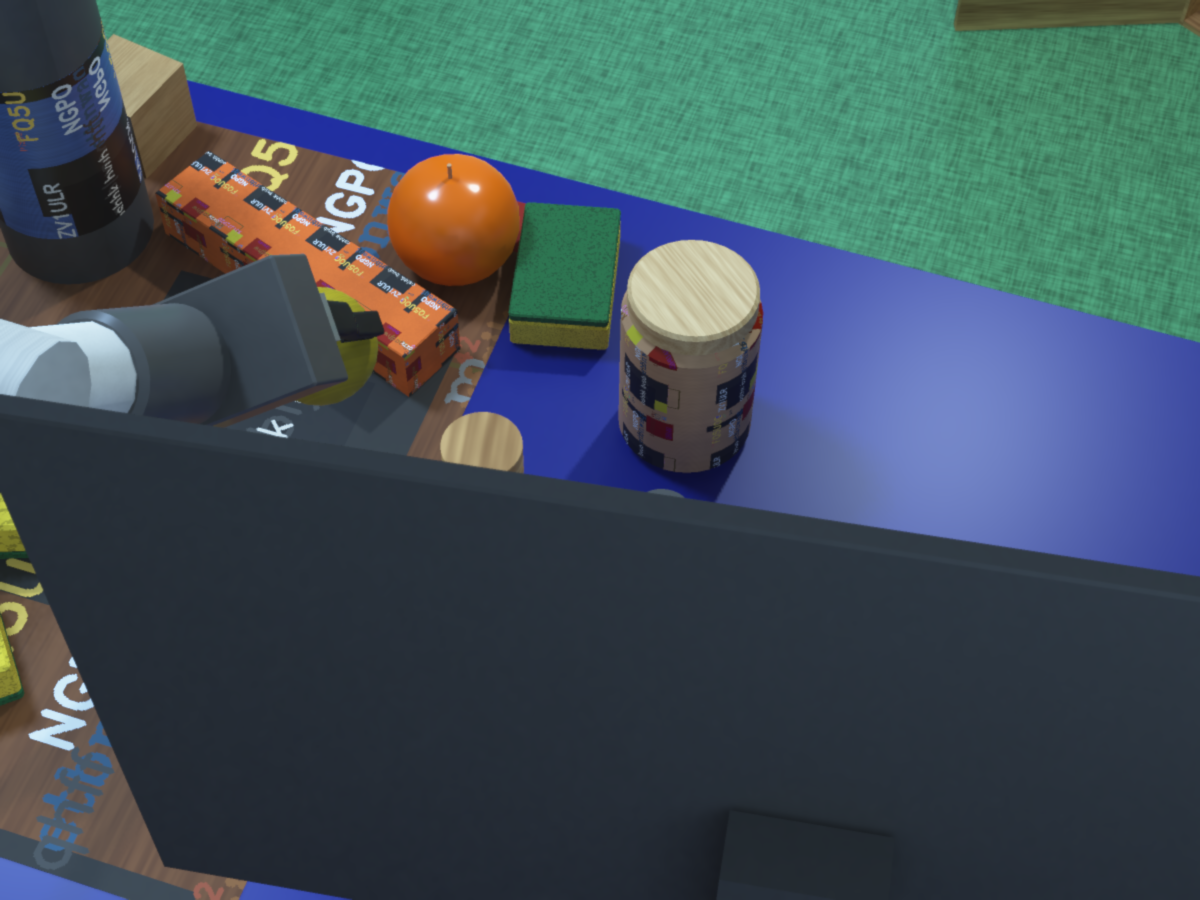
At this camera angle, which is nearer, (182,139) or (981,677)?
(981,677)

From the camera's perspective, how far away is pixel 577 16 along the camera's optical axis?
2544mm

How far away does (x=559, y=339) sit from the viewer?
110.7cm

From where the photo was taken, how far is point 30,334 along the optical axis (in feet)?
2.221

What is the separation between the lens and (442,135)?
2416 mm

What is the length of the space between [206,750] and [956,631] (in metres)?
0.288

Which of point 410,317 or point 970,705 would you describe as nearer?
point 970,705

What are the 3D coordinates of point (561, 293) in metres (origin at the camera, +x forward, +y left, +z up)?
(1.102, 0.022, 0.089)

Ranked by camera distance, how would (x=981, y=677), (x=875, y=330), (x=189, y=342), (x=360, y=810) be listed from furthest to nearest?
(x=875, y=330), (x=189, y=342), (x=360, y=810), (x=981, y=677)

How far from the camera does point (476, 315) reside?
112.8 cm

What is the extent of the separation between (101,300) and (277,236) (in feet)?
0.374

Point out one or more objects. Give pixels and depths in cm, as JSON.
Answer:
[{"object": "sponge", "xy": [565, 276], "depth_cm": 111.0}]

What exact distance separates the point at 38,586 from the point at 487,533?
0.555m

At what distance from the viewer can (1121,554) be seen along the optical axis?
1035 mm

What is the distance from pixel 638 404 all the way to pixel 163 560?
476 millimetres

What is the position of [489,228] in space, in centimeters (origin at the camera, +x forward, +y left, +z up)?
(109.4, 6.3, 12.6)

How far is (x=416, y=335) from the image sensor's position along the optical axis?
3.516 feet

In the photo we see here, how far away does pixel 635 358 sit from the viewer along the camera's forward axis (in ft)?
3.277
